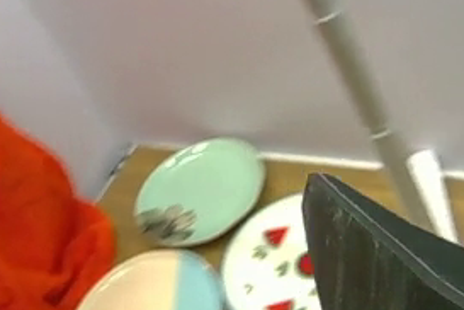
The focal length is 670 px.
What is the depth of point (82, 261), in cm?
93.8
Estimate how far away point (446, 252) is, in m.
0.096
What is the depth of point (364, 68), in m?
0.508
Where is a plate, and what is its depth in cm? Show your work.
Pixel: (203, 189)
Edges: (138, 224), (263, 161)
Size in pixels = √((263 - 138)² + (224 - 161)²) = 140 px
Real size ≈ 20.0 cm
Distance = focal length · real size / size in pixels = 670 · 20.0 / 140 = 95.7 cm
